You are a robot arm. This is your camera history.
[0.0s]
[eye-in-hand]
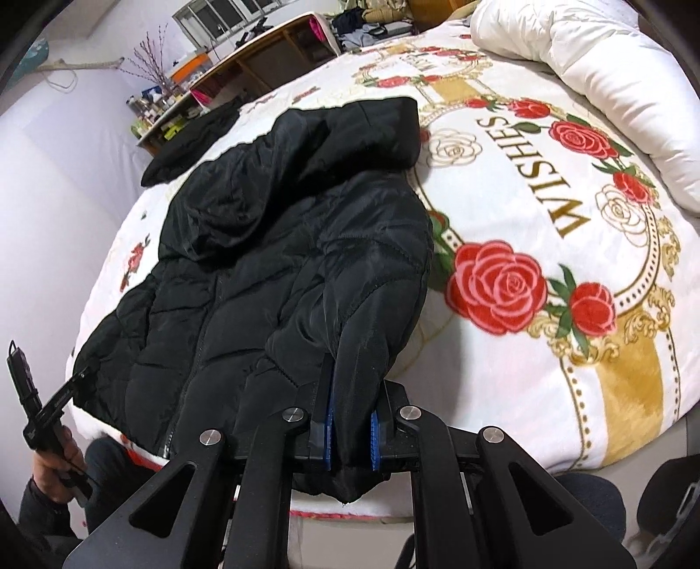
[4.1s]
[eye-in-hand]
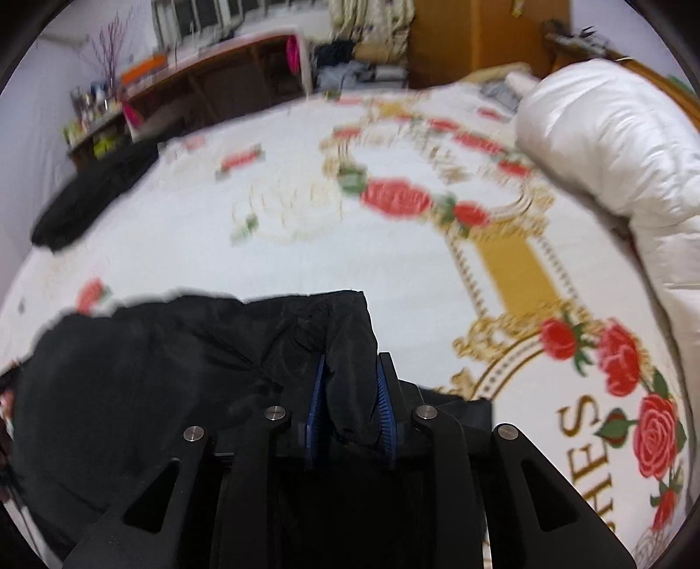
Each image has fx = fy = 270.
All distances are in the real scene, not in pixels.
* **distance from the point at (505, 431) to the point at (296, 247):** 26.8 centimeters
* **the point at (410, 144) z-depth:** 44.4 centimeters
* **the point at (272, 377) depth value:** 16.0 centimeters
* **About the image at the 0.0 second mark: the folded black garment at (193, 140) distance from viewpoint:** 75.3 centimeters
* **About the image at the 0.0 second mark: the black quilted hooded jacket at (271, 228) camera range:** 31.3 centimeters
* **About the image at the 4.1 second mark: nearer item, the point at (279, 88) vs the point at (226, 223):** the point at (226, 223)
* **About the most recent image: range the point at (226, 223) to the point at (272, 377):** 26.2 centimeters
